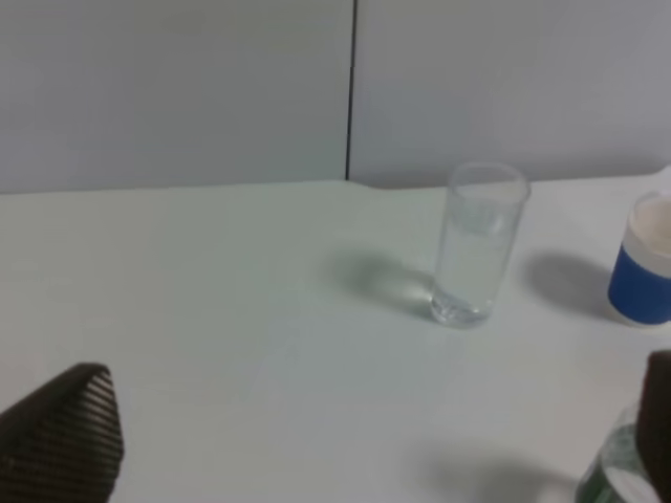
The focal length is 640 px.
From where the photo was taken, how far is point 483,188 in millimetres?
489

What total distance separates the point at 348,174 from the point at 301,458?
354 millimetres

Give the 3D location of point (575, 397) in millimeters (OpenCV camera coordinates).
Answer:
(180, 113, 482)

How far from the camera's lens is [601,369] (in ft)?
1.662

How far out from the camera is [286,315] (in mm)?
544

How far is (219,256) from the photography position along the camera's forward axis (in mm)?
606

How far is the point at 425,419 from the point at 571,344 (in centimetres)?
15.1

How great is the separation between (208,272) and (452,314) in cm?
22.4

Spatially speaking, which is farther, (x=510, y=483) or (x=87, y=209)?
(x=87, y=209)

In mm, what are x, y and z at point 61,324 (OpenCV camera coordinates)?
(-225, 64, 531)

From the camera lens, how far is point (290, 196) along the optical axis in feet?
2.257

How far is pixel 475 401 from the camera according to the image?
1.565 ft

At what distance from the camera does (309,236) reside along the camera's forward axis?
25.00 inches

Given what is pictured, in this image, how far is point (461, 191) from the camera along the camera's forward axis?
0.490 metres

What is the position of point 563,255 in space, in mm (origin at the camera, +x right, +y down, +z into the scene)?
(222, 8, 623)

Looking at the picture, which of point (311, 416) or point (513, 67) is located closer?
point (311, 416)

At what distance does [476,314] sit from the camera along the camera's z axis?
0.527 m

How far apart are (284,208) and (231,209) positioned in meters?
0.056

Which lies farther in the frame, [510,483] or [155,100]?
[155,100]

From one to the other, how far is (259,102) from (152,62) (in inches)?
4.13

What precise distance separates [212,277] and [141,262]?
72 mm
